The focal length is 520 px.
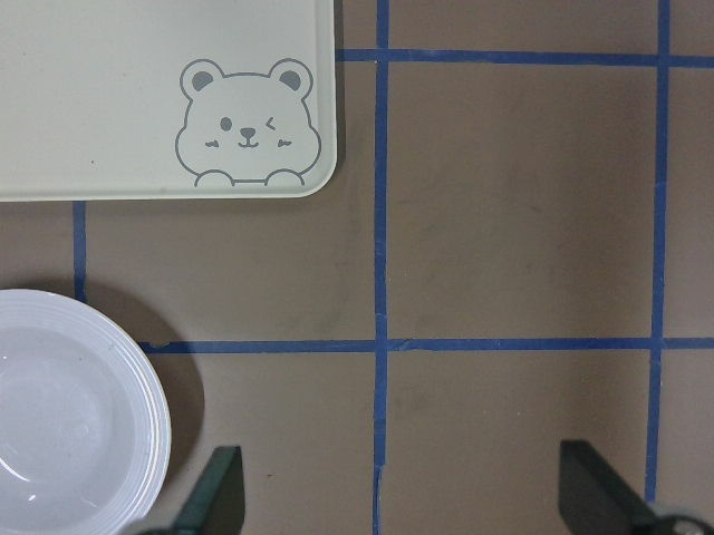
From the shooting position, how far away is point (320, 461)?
43.4cm

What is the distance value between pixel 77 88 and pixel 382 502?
421 millimetres

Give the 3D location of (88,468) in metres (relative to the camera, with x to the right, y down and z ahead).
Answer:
(-0.224, 0.167, 0.418)

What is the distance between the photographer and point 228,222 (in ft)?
1.38

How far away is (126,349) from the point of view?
0.39 m

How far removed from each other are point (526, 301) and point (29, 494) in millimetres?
437

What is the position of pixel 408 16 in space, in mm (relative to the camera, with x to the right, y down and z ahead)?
(37, -202, 418)

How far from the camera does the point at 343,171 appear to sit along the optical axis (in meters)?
0.42

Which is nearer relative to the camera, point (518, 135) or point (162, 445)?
point (162, 445)

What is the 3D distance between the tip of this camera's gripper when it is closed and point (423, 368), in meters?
0.28

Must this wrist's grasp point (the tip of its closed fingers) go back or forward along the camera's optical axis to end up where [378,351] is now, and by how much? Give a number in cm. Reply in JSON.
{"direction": "forward", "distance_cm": 27.2}

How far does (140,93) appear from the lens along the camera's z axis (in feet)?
1.35

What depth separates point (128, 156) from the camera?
0.41m

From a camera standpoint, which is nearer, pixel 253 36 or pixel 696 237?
pixel 253 36

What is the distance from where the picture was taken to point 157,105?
16.19 inches

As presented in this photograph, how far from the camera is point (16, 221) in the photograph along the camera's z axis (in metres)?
0.41

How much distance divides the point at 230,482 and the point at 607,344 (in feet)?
1.29

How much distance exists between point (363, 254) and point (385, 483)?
195mm

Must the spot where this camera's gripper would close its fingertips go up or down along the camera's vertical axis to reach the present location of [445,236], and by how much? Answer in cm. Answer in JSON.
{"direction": "up", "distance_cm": 8.3}

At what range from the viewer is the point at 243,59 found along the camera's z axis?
1.353 feet

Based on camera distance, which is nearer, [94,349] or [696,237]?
[94,349]

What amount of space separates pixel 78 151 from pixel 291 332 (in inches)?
8.81

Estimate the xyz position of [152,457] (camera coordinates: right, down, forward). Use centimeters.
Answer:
(-16.3, 15.0, 39.7)

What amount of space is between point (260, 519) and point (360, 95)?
1.194 ft

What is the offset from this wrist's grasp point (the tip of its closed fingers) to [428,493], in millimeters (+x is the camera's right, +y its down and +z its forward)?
(45, 136, 280)
